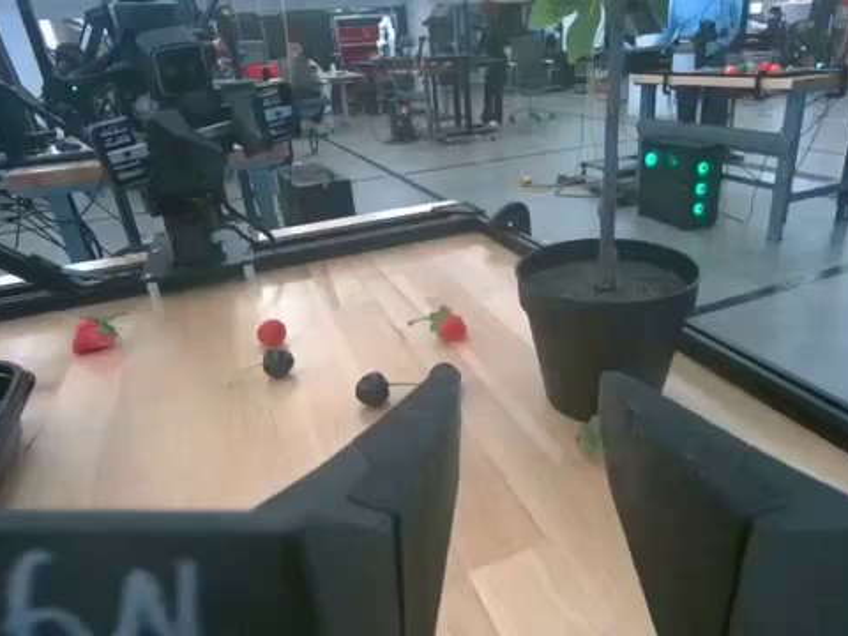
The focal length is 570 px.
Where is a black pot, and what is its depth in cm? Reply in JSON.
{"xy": [599, 334], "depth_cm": 34.7}
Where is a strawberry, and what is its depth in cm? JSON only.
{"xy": [446, 324], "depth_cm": 51.8}
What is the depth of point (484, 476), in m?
0.356
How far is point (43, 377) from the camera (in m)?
0.510
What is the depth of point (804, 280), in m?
2.249
